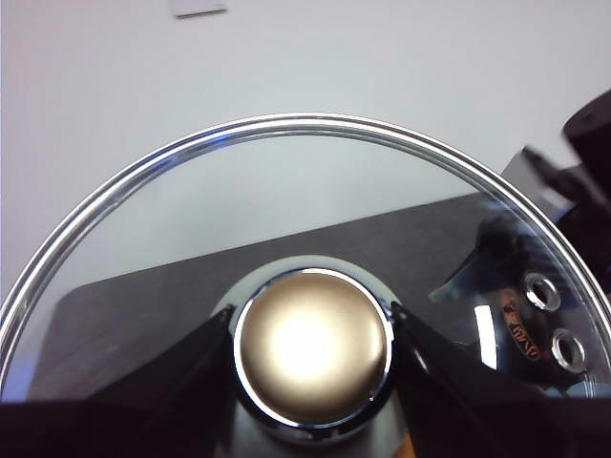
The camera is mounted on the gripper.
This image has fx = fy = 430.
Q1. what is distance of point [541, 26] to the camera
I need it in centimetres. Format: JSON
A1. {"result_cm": 89.7}

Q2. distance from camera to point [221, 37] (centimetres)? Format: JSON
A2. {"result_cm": 74.6}

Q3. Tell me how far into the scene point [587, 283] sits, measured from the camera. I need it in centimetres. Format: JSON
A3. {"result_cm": 18.3}

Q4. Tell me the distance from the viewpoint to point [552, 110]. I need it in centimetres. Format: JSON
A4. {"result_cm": 101.6}

